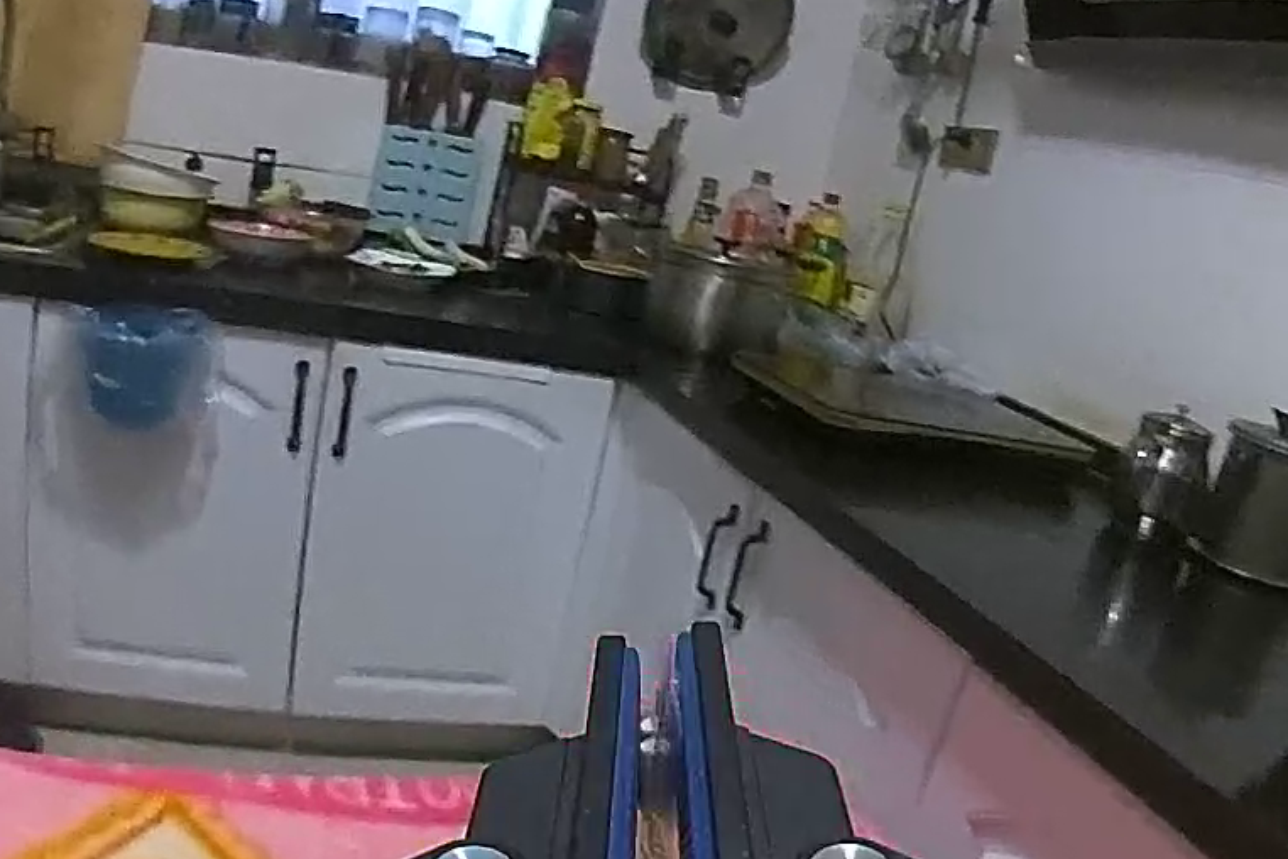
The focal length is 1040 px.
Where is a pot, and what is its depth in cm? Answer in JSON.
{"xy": [710, 306], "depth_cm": 153.4}
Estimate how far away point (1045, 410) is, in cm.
145.2
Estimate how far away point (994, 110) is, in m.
1.64
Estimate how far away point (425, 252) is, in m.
1.74
